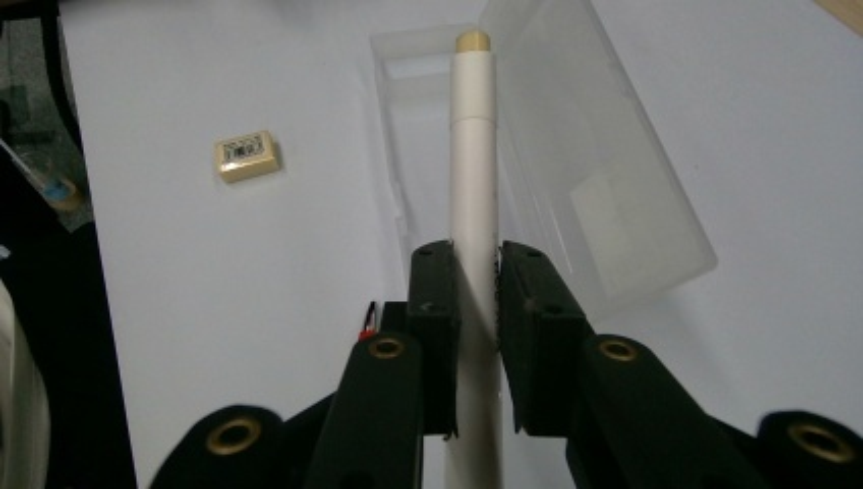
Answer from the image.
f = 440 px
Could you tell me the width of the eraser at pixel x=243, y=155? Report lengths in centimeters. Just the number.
2.3
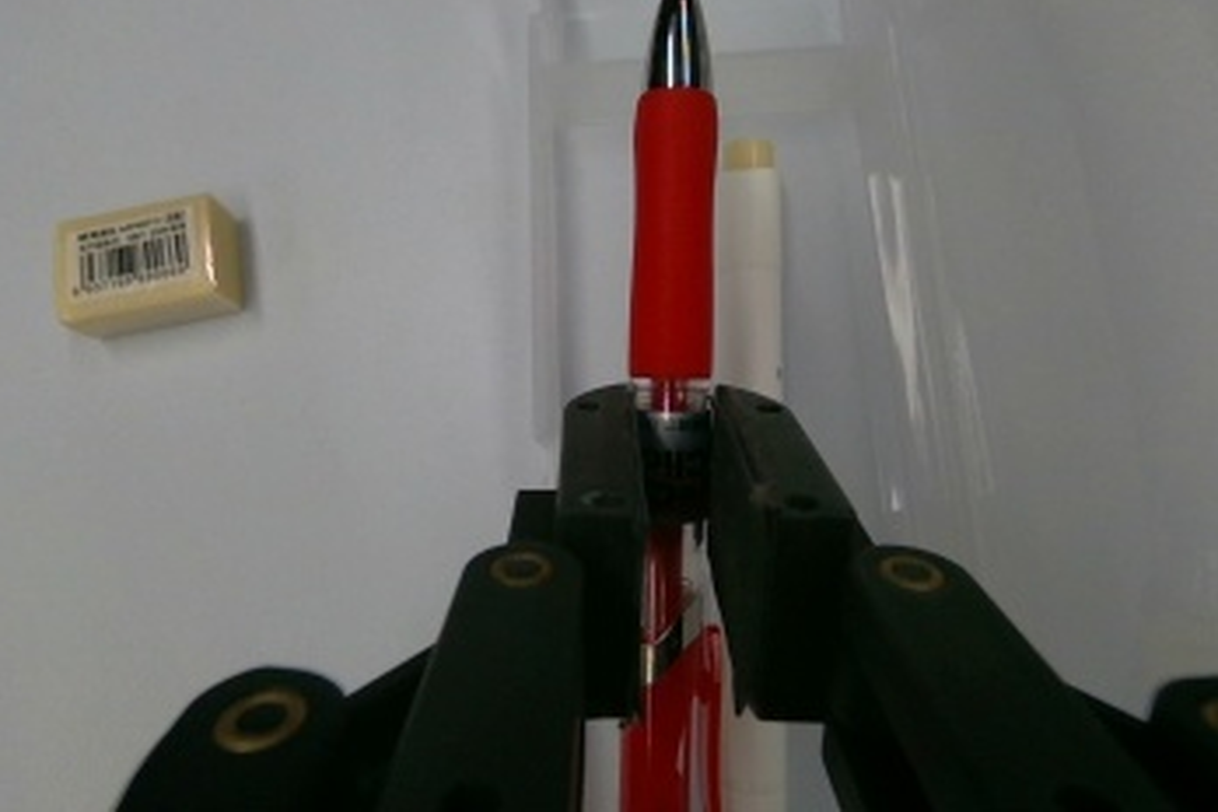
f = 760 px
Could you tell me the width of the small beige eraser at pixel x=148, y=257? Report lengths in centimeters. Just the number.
2.4
